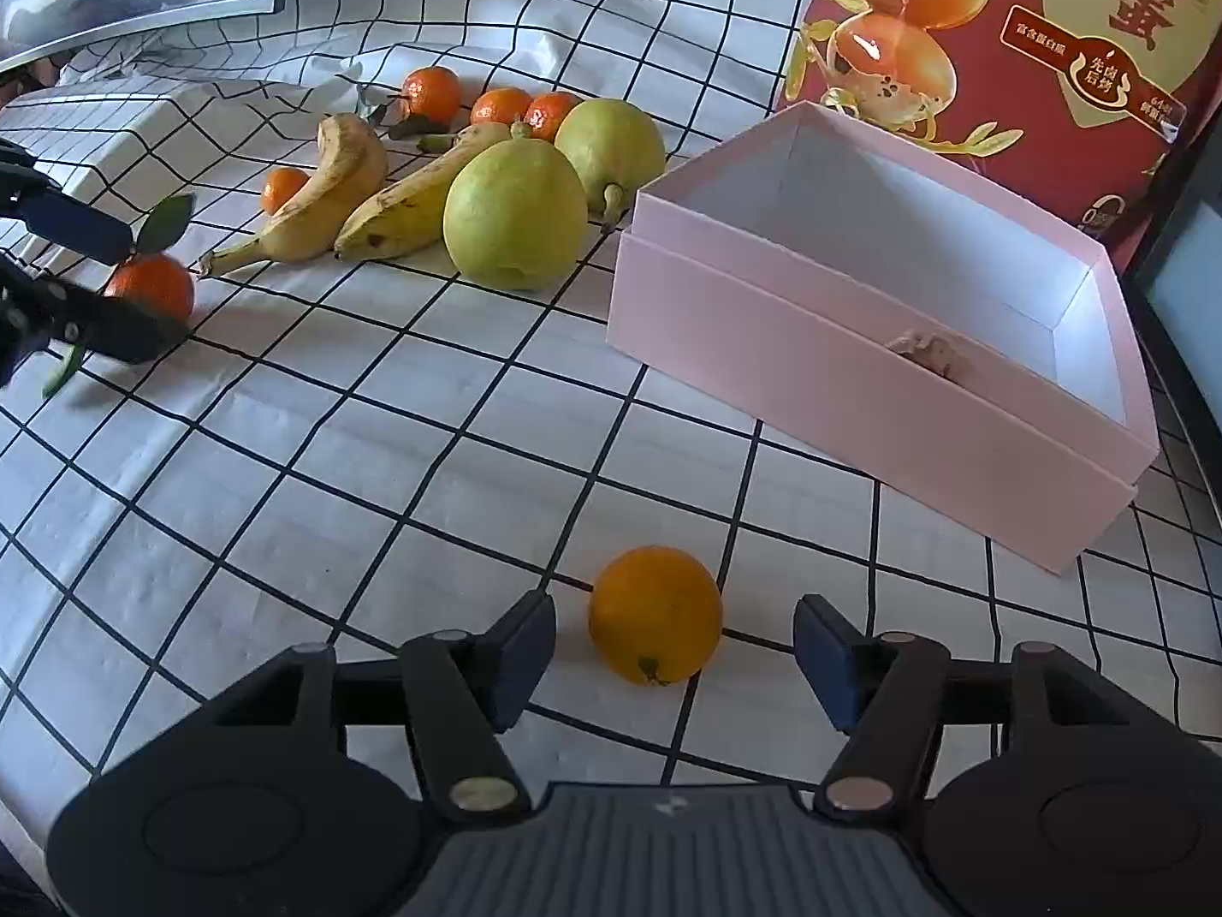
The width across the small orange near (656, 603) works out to 31 mm.
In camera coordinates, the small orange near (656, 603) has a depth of 146 mm.
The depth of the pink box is 194 mm.
